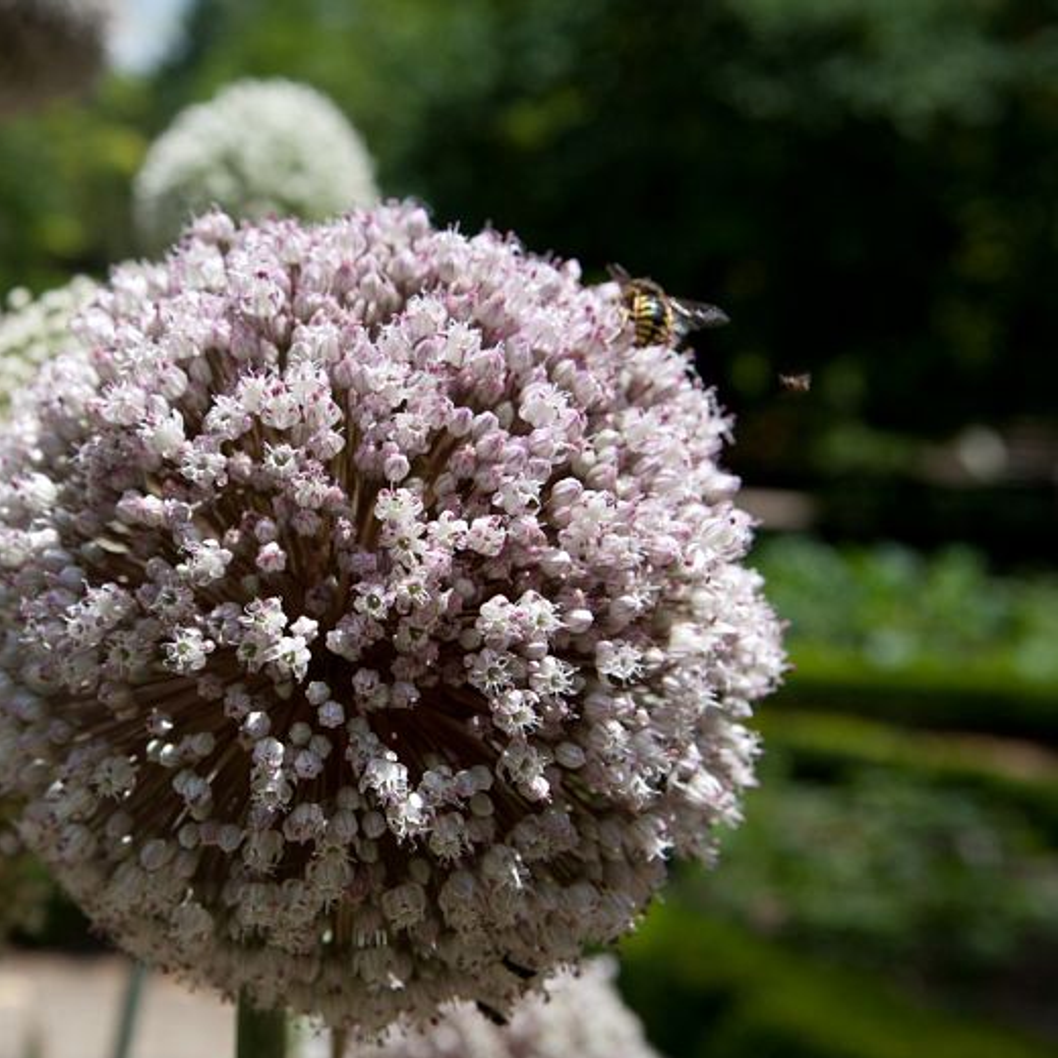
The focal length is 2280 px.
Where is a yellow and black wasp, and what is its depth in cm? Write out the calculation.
Position in the image: (662, 312)
Edges: (607, 269), (729, 322)
Span in the image = sqrt((729 - 607)^2 + (322 - 269)^2) = 133 px
True span: about 1.8 cm
Depth = focal length * true span / span in the image = 2280 * 1.8 / 133 = 30.9 cm
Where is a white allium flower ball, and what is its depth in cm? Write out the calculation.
Position in the image: (365, 615)
Edges: (145, 267), (578, 951)
Span in the image = sqrt((578 - 145)^2 + (951 - 267)^2) = 810 px
True span: about 9.5 cm
Depth = focal length * true span / span in the image = 2280 * 9.5 / 810 = 26.7 cm
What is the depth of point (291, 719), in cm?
26.7
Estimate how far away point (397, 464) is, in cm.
26.1
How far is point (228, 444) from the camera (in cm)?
26.9
